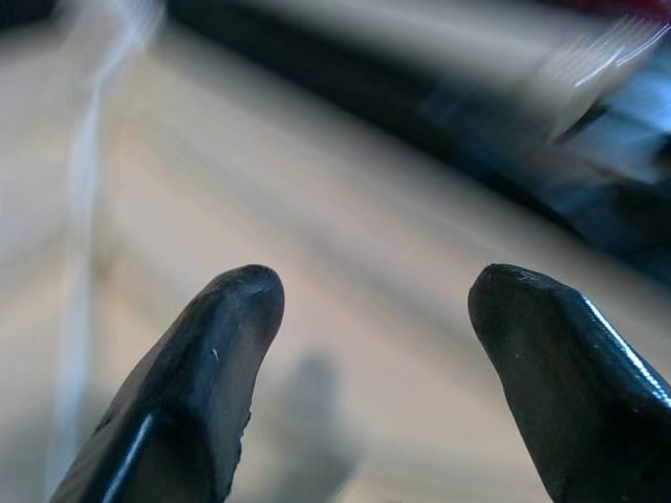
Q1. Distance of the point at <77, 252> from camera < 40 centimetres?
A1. Yes

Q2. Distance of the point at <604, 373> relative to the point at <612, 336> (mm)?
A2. Roughly 7 millimetres in a straight line.

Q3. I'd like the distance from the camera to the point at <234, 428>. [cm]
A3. Looks like 7.3 centimetres.

